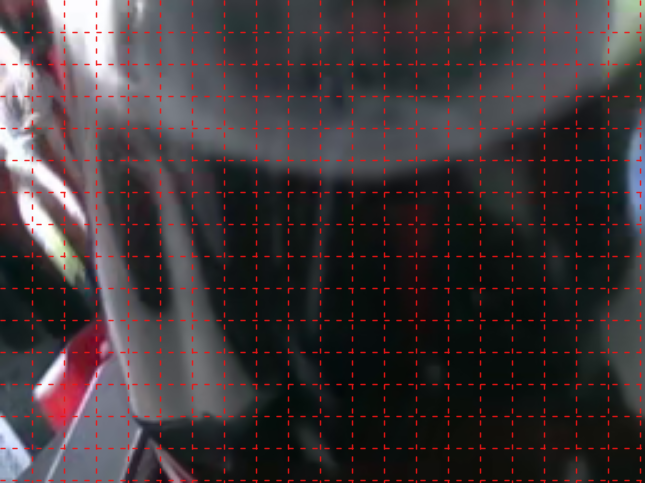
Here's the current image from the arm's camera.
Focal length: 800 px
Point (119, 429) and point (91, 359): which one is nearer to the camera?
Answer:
point (119, 429)
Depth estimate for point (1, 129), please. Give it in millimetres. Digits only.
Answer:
112
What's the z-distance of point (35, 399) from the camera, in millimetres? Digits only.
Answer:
117
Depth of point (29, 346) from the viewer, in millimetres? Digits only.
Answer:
116
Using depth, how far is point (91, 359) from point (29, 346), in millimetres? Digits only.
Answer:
9
